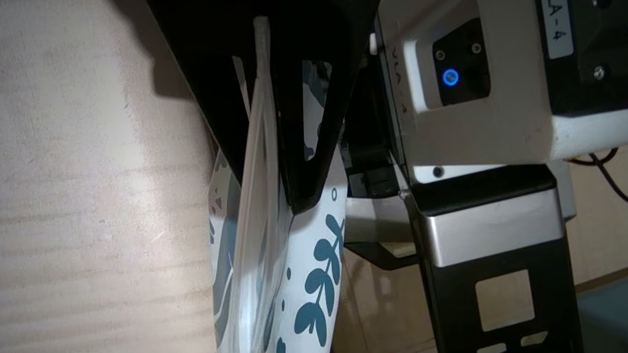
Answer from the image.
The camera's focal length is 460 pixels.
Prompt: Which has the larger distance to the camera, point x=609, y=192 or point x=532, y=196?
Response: It's point x=609, y=192.

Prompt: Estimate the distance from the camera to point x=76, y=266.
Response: The camera is 24.1 centimeters from point x=76, y=266.

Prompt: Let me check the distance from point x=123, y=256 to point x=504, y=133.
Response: Roughly 21.8 centimeters in a straight line.

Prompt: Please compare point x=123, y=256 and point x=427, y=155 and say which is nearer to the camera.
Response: Should be point x=123, y=256.

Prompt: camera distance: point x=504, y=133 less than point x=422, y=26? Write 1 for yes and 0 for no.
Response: 1

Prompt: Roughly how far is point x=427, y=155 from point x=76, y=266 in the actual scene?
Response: I get 28.1 centimeters.

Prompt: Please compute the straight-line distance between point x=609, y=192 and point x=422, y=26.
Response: ~107.6 centimeters

